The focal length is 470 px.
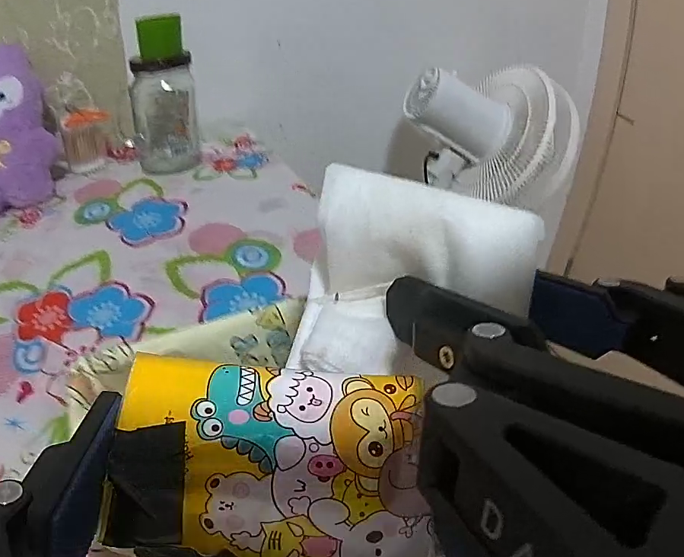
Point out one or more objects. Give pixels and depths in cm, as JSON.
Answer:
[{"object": "green lid", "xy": [160, 38], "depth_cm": 43.2}, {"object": "yellow cartoon-printed tissue pack", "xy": [290, 469], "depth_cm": 9.6}, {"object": "small orange-lidded jar", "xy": [86, 134], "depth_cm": 49.1}]

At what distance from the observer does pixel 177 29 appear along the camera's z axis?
0.439 m

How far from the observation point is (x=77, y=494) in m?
0.070

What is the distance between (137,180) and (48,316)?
23.8cm

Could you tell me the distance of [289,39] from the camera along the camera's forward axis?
632mm

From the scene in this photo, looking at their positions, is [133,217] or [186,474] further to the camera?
[133,217]

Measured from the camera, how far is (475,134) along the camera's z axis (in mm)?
672

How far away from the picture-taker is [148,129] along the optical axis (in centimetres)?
48.1

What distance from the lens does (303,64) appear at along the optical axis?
66.6 centimetres

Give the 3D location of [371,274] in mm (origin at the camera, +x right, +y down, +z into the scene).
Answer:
(9, -1, 140)

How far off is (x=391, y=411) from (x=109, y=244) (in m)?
0.373

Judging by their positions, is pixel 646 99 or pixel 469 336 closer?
pixel 469 336

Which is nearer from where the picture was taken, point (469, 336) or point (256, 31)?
point (469, 336)

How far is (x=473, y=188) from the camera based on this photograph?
71.7 centimetres

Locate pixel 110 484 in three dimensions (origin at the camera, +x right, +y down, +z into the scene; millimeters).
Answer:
(-48, 45, 85)

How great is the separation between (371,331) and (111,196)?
1.435 feet

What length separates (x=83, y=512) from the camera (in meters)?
0.071

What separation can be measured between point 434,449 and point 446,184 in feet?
2.314
